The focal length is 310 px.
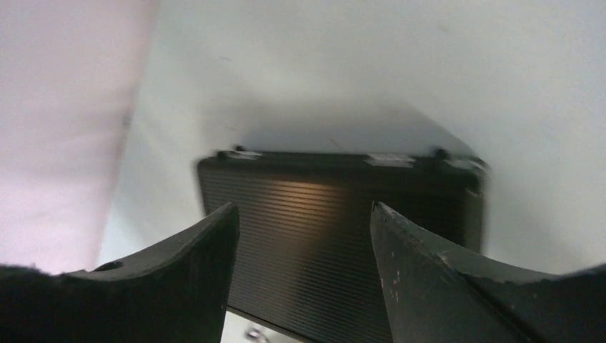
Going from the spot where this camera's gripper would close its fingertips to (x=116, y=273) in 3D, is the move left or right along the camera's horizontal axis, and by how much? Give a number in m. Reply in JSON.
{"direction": "left", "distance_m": 0.039}

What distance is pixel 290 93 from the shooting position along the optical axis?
0.33 meters

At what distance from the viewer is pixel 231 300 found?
388 millimetres

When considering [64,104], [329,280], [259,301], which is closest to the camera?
[329,280]

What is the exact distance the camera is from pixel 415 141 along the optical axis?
10.72 inches

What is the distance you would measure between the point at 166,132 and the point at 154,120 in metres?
0.03

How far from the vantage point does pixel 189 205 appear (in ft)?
1.60

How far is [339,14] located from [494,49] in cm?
13.3

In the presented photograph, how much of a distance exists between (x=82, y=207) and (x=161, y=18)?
0.42 metres

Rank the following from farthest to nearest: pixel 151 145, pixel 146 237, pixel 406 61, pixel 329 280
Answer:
1. pixel 146 237
2. pixel 151 145
3. pixel 329 280
4. pixel 406 61

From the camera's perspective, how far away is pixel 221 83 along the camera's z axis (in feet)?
1.24

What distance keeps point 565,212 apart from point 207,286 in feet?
0.86

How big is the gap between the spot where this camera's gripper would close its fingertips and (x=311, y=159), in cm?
14.6

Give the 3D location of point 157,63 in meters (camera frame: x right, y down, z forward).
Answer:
(-0.210, -0.155, 0.433)

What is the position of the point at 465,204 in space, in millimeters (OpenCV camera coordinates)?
(107, 21, 204)

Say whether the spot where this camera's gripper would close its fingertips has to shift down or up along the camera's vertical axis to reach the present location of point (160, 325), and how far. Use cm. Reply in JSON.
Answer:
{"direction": "down", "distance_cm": 1.7}

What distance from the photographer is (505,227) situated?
0.833 feet

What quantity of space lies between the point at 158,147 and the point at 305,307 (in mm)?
343

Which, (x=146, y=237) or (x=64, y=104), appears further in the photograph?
(x=146, y=237)

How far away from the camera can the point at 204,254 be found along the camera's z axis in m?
0.10

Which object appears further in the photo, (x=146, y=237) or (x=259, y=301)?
(x=146, y=237)

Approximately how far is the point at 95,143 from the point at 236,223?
49.8 cm

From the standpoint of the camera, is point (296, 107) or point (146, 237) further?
point (146, 237)

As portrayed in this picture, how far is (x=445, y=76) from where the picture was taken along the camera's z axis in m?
0.25

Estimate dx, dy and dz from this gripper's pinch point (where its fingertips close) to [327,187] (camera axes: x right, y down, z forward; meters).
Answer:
(0.019, -0.005, 0.112)

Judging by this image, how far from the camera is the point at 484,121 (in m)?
0.24

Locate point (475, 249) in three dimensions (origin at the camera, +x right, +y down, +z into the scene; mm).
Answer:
(120, 54, 215)
